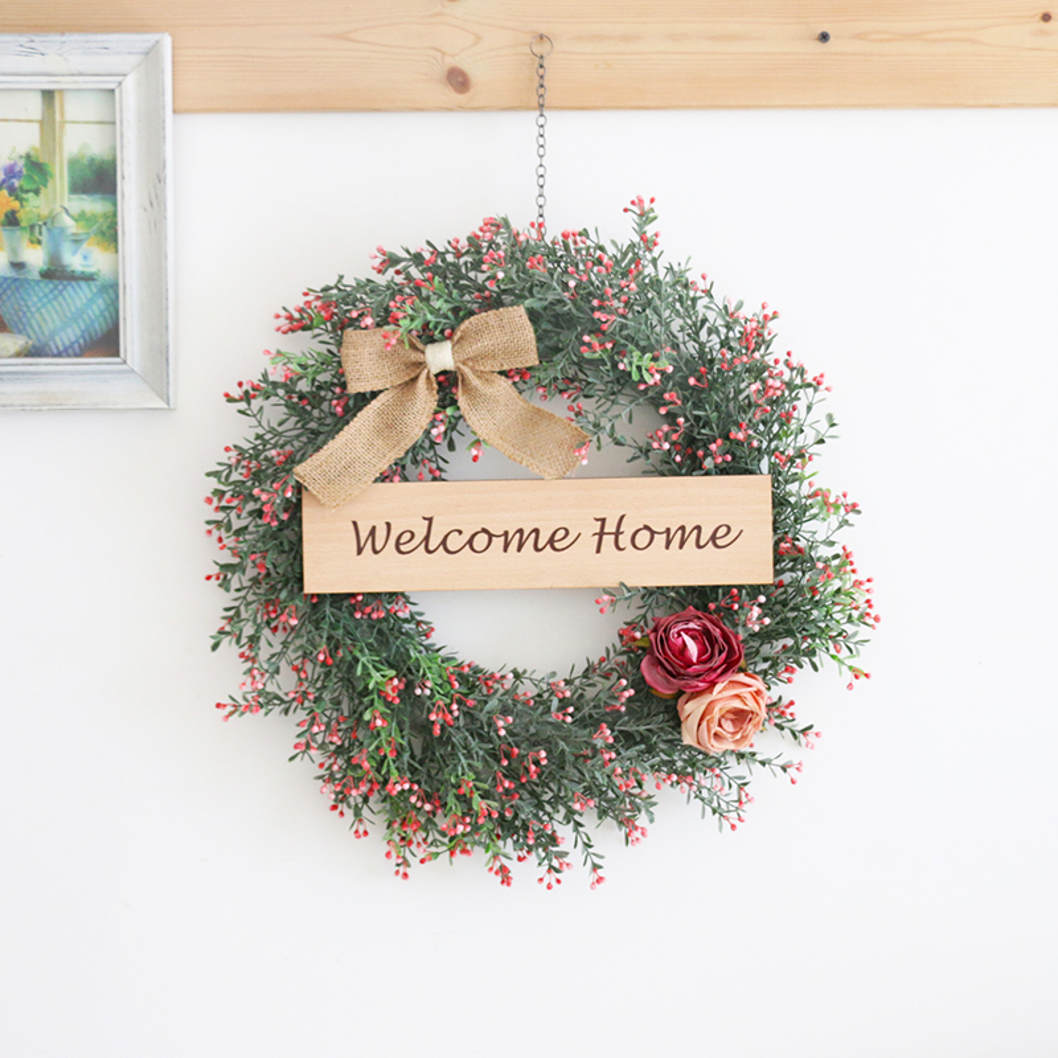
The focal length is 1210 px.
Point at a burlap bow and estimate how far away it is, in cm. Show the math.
Location: (421, 404)
Edges: (296, 467), (537, 361)
Size in pixels = √((537 − 296)² + (467 − 361)²) = 263 px
True size ≈ 17.2 cm
Depth = focal length × true size ÷ size in pixels = 1210 × 17.2 ÷ 263 = 79.1 cm
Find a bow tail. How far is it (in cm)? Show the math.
Location: (370, 442)
Edges: (312, 492), (435, 382)
Size in pixels = √((435 − 312)² + (492 − 382)²) = 165 px
True size ≈ 10.7 cm
Depth = focal length × true size ÷ size in pixels = 1210 × 10.7 ÷ 165 = 78.5 cm
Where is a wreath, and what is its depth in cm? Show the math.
Location: (667, 643)
Edges: (397, 870), (683, 267)
Size in pixels = √((683 − 397)² + (870 − 267)²) = 667 px
True size ≈ 44.5 cm
Depth = focal length × true size ÷ size in pixels = 1210 × 44.5 ÷ 667 = 80.7 cm
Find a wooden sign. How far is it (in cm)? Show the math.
Location: (544, 534)
Edges: (306, 542), (770, 527)
Size in pixels = √((770 − 306)² + (542 − 527)²) = 464 px
True size ≈ 30.8 cm
Depth = focal length × true size ÷ size in pixels = 1210 × 30.8 ÷ 464 = 80.3 cm
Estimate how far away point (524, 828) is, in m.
0.81
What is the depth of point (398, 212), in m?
0.85
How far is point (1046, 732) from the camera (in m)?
0.86
